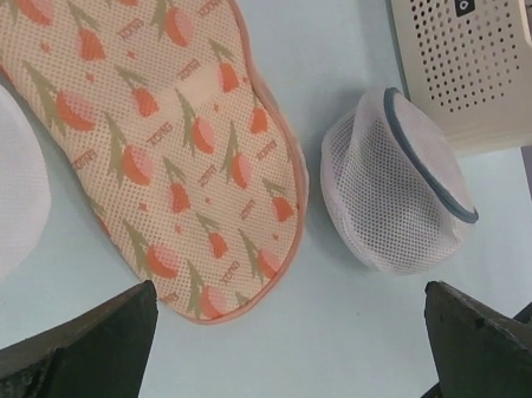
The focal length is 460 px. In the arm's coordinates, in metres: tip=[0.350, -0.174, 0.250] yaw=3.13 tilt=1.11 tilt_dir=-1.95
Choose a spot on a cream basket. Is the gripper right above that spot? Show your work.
Cream basket: pixel (467, 47)
Spot straight below the gripper: (102, 294)
Offset right in the picture: about 0.334 m
Offset up in the picture: about 0.254 m
Picture right, in the arm's axes = (cos(yaw), sin(yaw)) = (cos(3.13), sin(3.13)) = (-1.000, 0.012)
Picture up, in the arm's axes = (-sin(yaw), cos(yaw)) = (-0.012, -1.000)
Move = offset right * picture right + offset up * picture up = 0.334 * (-1.000, 0.012) + 0.254 * (-0.012, -1.000) = (-0.337, -0.250) m
Target = tip + move = (0.350, -0.174) + (-0.337, -0.250) = (0.013, -0.424) m
Length of the move = sqrt((-0.337)^2 + (-0.250)^2) = 0.420 m
Lined up (within 0.02 m)? 0.420 >= 0.02, so no
